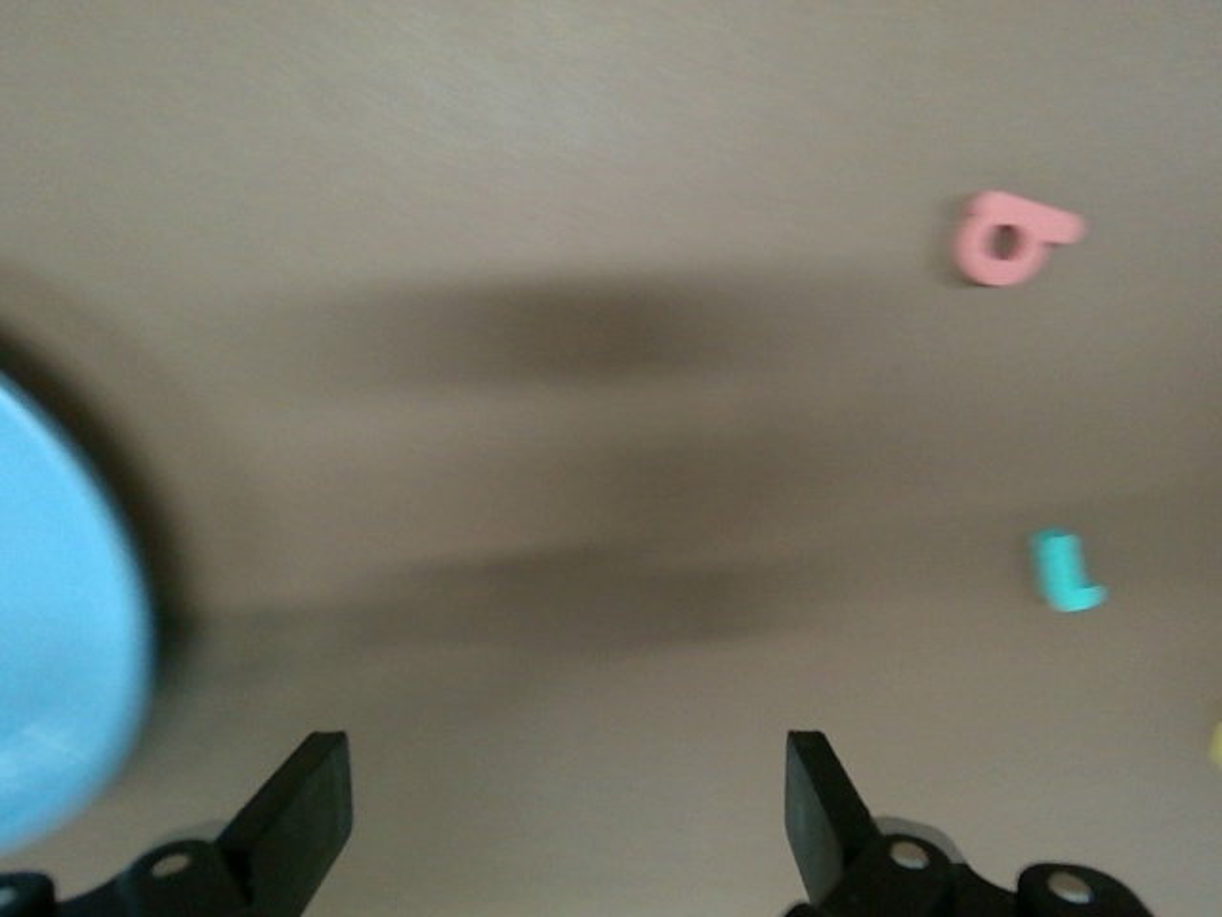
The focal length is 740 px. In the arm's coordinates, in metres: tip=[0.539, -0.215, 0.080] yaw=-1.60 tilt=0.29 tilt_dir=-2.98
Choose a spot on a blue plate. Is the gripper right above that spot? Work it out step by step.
Blue plate: at (73, 600)
Spot straight below the gripper: (569, 559)
Gap right in the image ~ -0.154 m
Gap up in the image ~ 0.000 m
Image right, in the arm's axes = (cos(yaw), sin(yaw)) = (cos(-1.60), sin(-1.60)) = (-0.029, -1.000)
Image up, in the arm's axes = (-sin(yaw), cos(yaw)) = (1.000, -0.029)
Move = gap right * image right + gap up * image up = -0.154 * (-0.029, -1.000) + 0.000 * (1.000, -0.029) = (0.004, 0.154) m
Target = tip + move = (0.539, -0.215) + (0.004, 0.154) = (0.543, -0.061) m
Distance to move = sqrt(0.004**2 + 0.154**2) = 0.154 m
Lined up (within 0.02 m)? 0.154 >= 0.02, so no
